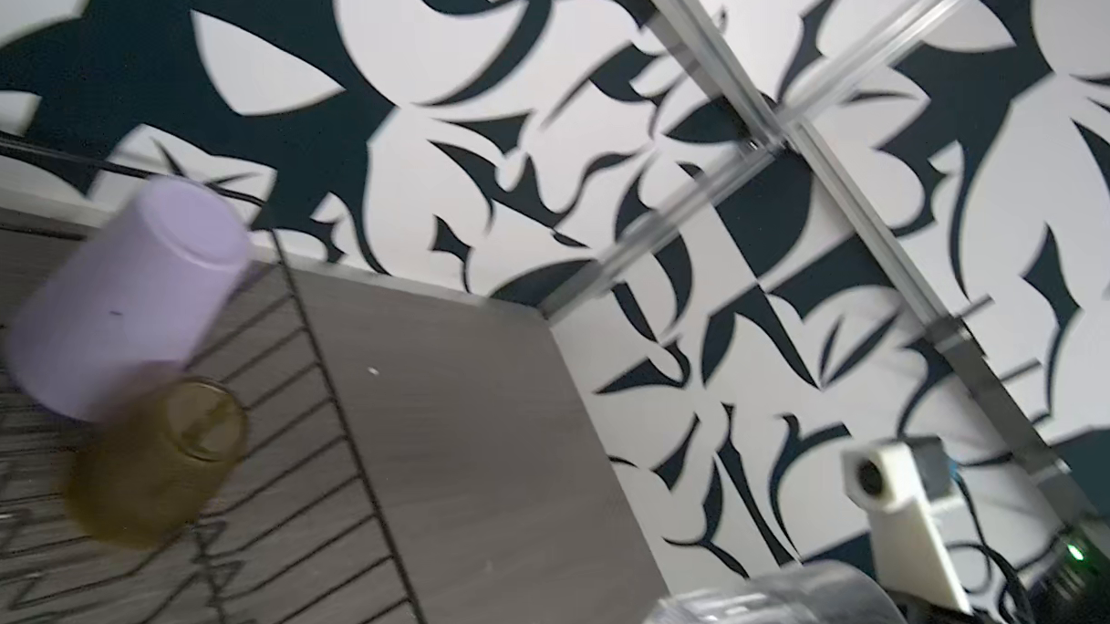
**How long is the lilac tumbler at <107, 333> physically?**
15.3 centimetres

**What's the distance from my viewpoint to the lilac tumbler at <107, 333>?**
32.8 centimetres

